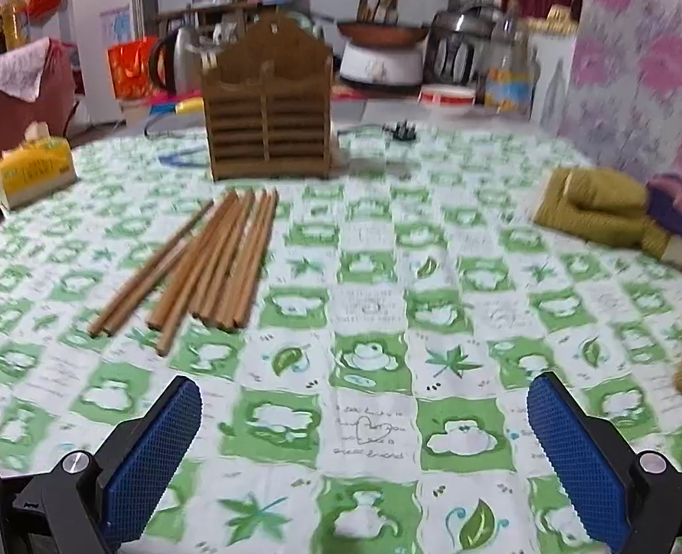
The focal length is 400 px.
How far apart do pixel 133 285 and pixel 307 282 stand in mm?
137

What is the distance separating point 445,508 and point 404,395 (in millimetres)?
68

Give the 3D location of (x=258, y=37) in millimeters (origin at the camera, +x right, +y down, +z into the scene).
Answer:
(-104, -290, 415)

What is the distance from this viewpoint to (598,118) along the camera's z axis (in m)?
0.605

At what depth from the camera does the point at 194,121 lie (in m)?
0.749

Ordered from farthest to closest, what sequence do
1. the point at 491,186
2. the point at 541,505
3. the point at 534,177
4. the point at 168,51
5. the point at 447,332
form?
the point at 168,51 → the point at 534,177 → the point at 491,186 → the point at 447,332 → the point at 541,505

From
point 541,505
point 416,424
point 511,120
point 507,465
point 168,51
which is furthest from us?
point 168,51

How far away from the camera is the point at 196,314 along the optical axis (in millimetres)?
256

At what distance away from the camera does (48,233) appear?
356 mm

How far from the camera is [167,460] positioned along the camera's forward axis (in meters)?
0.087

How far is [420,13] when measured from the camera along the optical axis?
6.433 ft

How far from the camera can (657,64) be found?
0.403m

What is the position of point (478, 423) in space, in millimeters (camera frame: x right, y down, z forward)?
(69, 75, 185)

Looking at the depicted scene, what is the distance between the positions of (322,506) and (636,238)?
375 millimetres

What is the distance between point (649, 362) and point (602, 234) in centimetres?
16.8

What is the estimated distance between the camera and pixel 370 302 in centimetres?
27.0

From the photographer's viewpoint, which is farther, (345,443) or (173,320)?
(173,320)

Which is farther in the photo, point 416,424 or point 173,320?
point 173,320

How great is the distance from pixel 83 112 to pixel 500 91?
9.113ft

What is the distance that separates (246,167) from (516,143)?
1.500ft

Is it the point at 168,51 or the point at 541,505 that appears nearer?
the point at 541,505

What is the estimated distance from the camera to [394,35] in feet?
2.789

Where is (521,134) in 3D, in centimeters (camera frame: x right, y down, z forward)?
(33.9, -27.1, 66.7)
